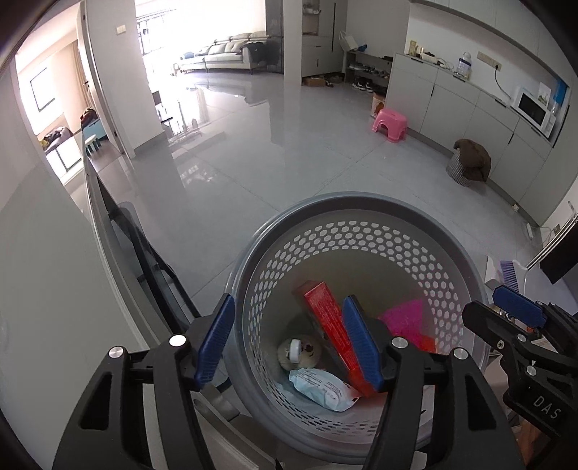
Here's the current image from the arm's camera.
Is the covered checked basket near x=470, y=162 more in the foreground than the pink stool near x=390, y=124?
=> yes
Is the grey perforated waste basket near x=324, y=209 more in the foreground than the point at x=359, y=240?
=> yes
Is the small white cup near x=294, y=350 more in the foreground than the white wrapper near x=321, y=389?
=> no
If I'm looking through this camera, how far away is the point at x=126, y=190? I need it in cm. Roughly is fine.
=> 141cm, roughly.
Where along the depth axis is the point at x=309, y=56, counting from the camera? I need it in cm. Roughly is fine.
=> Around 243cm.
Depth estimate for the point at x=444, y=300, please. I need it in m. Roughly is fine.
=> It's roughly 0.22m from the lens.
